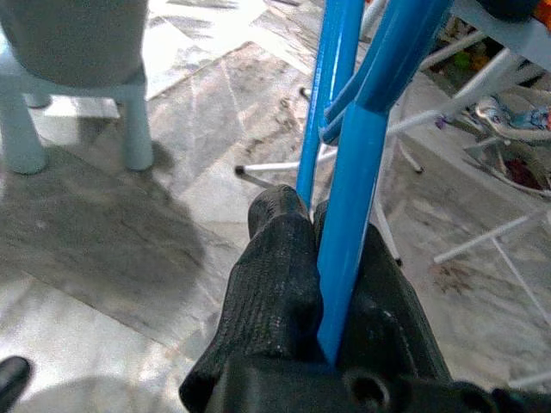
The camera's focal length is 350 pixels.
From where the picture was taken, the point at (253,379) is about 0.062 m away.
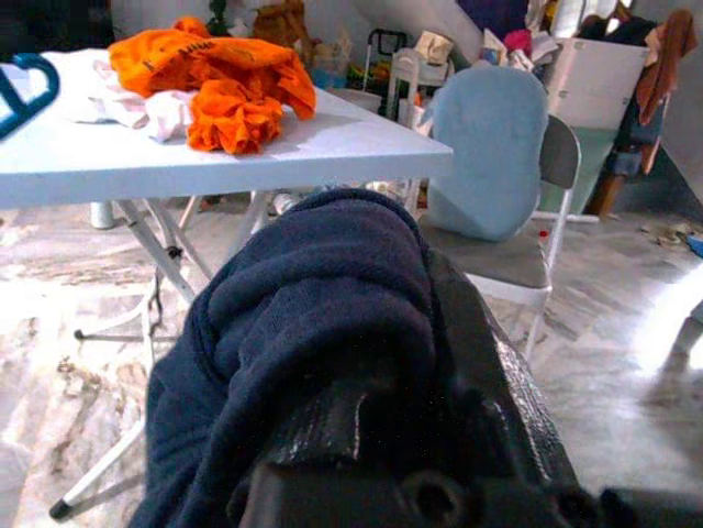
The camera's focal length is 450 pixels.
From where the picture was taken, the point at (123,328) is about 1.337 m away.
